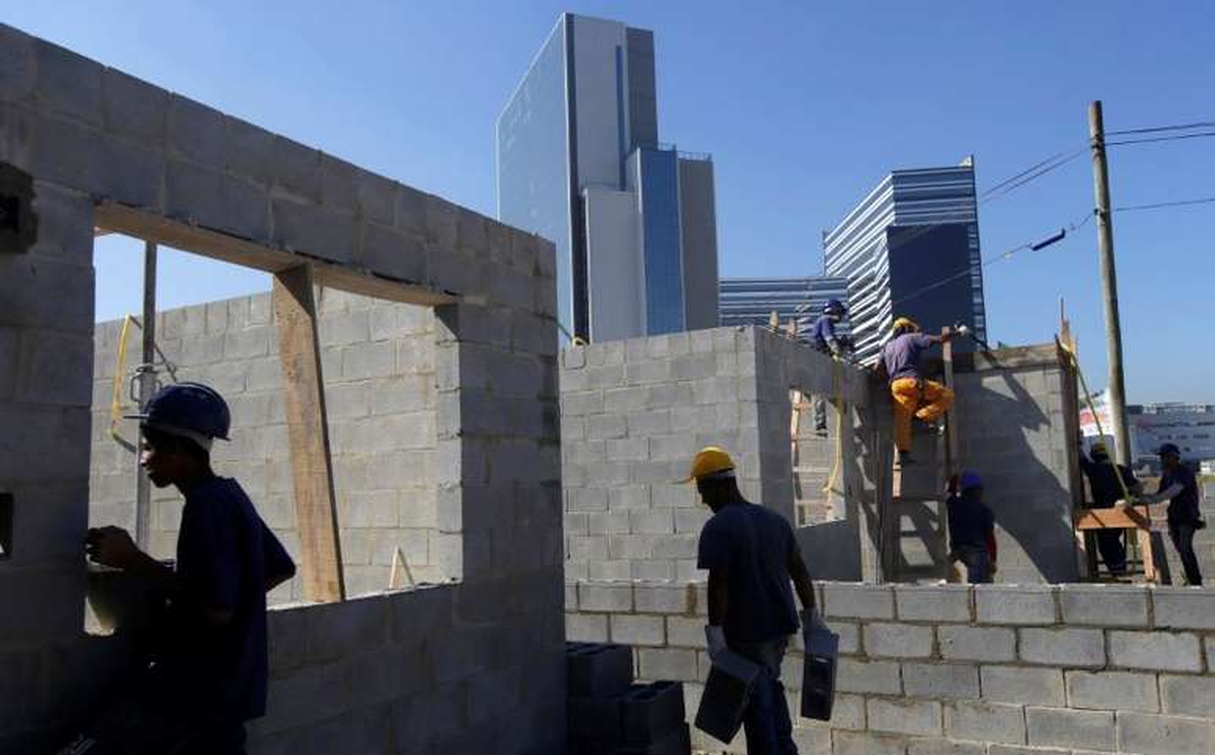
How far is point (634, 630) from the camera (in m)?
6.602
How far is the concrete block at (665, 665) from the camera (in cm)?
648.8
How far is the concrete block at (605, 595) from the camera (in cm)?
672.7
